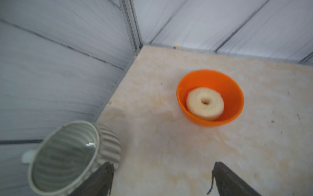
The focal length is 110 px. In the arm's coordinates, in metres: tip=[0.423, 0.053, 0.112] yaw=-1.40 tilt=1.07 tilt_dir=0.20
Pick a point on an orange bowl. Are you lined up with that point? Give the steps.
Orange bowl: at (233, 94)
Where the gripper would land if lowered straight down: (163, 174)
Gap right in the picture: about 0.129 m
Gap up in the picture: about 0.110 m
Picture right, in the arm's axes = (cos(yaw), sin(yaw)) = (cos(-1.40), sin(-1.40)) = (0.170, -0.985)
Picture up, in the arm's axes = (-sin(yaw), cos(yaw)) = (0.985, 0.170)
Move = gap right * picture right + gap up * picture up = 0.129 * (0.170, -0.985) + 0.110 * (0.985, 0.170) = (0.130, -0.108) m
Target = tip + move = (0.423, 0.053) + (0.130, -0.108) = (0.553, -0.055) m
Length of the move = sqrt(0.130^2 + (-0.108)^2) = 0.169 m
Lined up (within 0.02 m)? 0.169 >= 0.02, so no
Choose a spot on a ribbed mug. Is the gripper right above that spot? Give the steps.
Ribbed mug: at (67, 153)
Where the gripper would land if lowered straight down: (163, 174)
Gap right in the picture: about -0.147 m
Gap up in the picture: about 0.026 m
Picture right, in the arm's axes = (cos(yaw), sin(yaw)) = (cos(-1.40), sin(-1.40)) = (0.170, -0.985)
Picture up, in the arm's axes = (-sin(yaw), cos(yaw)) = (0.985, 0.170)
Move = gap right * picture right + gap up * picture up = -0.147 * (0.170, -0.985) + 0.026 * (0.985, 0.170) = (0.001, 0.149) m
Target = tip + move = (0.423, 0.053) + (0.001, 0.149) = (0.424, 0.202) m
Length of the move = sqrt(0.001^2 + 0.149^2) = 0.149 m
Lined up (within 0.02 m)? 0.149 >= 0.02, so no
